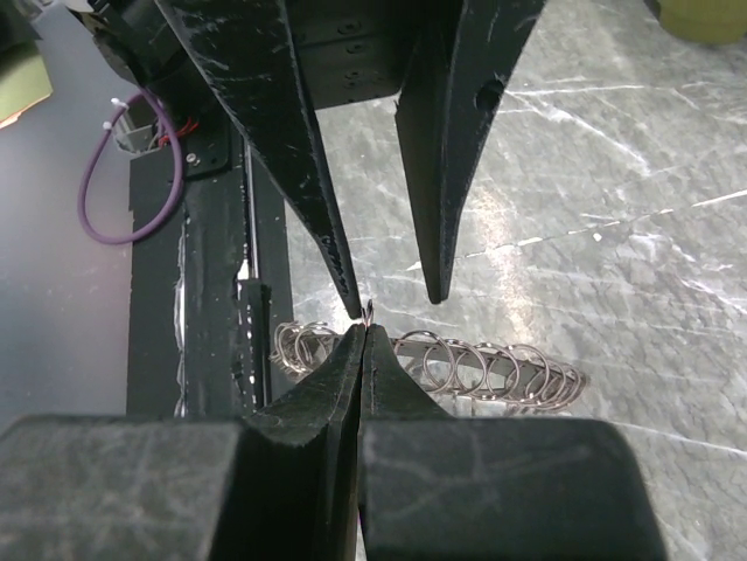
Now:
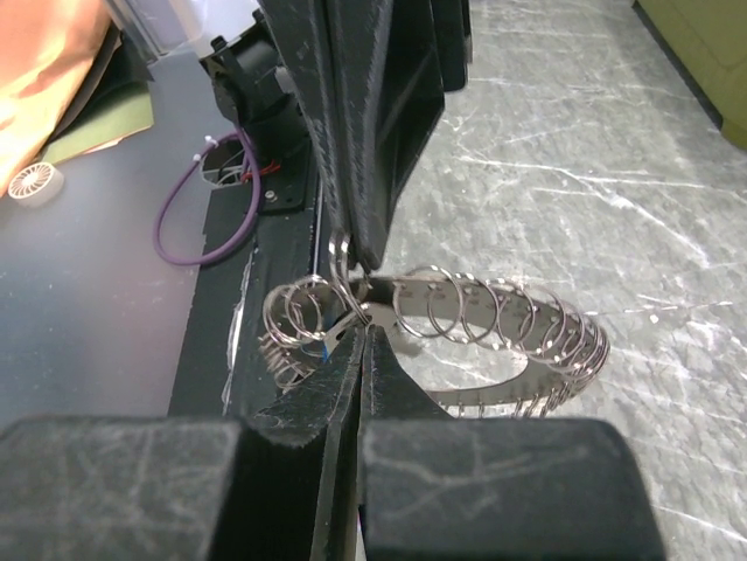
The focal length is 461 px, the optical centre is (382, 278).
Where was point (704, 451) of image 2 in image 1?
[648, 363]
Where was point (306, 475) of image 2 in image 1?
on the gripper
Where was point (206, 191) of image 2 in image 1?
[124, 162]
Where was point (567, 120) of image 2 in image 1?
hidden
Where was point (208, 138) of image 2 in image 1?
[115, 101]
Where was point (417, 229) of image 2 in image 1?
[351, 174]
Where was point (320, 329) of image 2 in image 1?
moved
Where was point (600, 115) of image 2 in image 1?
hidden
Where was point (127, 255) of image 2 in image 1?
[54, 245]
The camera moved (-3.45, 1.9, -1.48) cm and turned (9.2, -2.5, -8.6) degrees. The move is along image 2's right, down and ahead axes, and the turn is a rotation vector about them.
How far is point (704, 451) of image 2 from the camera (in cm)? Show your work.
Match in image 1: (648, 363)
Lens distortion: small
With the camera's turn undone = (648, 363) rotated by (-9.2, 2.5, 8.6) degrees = (667, 490)
Shift in y = 490 - 451 = 39 px
Pixels from centre = 490 - 278 = 212 px
Depth = (focal length * move down - pixels from centre * move ahead) / shift = (461 * 1.9 - 212 * (-1.48)) / 39 = (875.9 - (-313.76)) / 39 = 1189.66 / 39 = 30.5 cm
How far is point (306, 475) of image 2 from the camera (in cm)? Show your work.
Match in image 1: it moves with the camera, so can't triangulate
Depth: about 4.8 cm
